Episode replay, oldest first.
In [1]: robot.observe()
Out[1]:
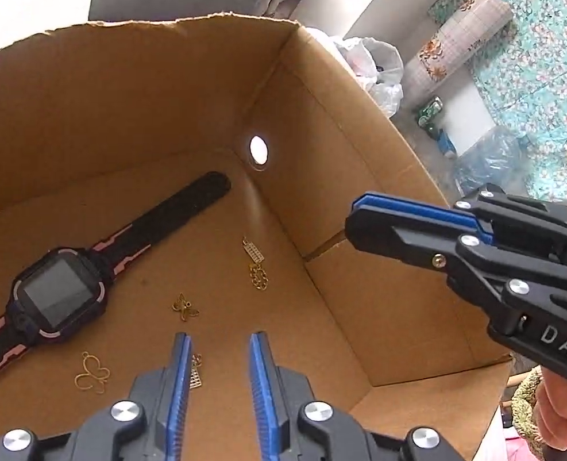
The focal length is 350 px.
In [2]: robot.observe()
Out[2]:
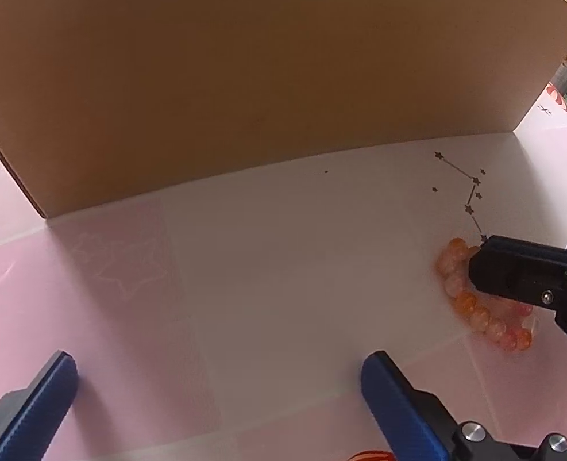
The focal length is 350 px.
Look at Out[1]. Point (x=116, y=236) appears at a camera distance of 18.0 centimeters.
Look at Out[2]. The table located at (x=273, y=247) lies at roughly 13.3 centimeters from the camera.
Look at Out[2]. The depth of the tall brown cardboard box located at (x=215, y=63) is 9.5 centimeters.
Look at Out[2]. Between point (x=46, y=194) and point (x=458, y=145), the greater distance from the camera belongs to point (x=458, y=145).
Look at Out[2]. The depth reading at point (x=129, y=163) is 11.7 centimeters.
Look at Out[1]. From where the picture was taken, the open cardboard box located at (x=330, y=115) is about 18.7 centimeters away.
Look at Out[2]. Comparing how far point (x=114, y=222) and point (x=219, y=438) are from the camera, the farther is point (x=114, y=222).
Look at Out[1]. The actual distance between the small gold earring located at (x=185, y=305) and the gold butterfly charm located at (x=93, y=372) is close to 6.3 centimeters.
